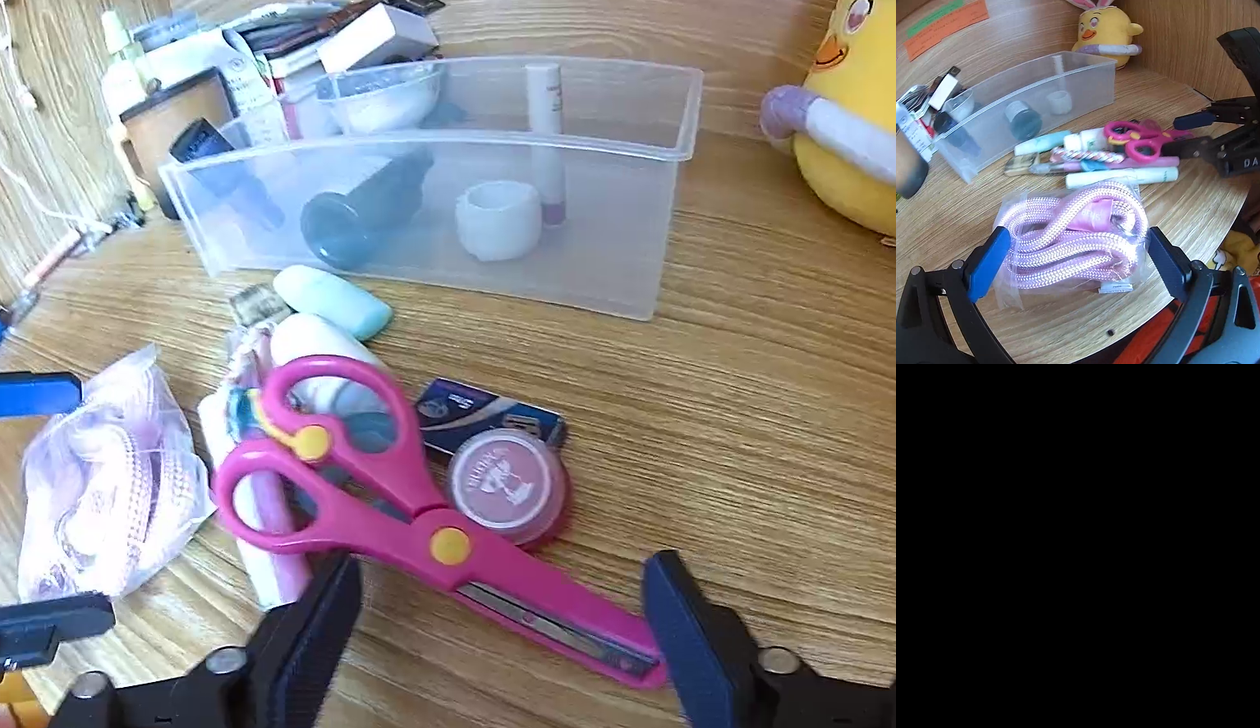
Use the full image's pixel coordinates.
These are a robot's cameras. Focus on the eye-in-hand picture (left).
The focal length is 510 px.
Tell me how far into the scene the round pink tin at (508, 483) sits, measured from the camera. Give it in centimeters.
12.5 centimeters.
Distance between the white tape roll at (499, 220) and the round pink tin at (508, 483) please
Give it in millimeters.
102 millimeters.
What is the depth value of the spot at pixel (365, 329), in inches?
8.0 inches.
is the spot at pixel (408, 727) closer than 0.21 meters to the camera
Yep.
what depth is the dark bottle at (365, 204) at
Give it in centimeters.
20.6 centimeters.
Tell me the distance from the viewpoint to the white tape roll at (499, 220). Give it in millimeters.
183 millimeters.
